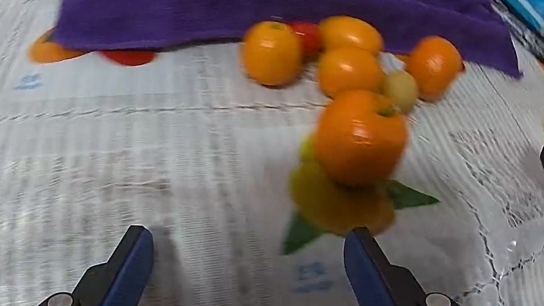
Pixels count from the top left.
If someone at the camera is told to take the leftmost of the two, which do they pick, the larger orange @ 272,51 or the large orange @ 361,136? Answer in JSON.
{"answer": "the larger orange"}
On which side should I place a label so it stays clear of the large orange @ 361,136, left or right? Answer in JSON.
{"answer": "left"}
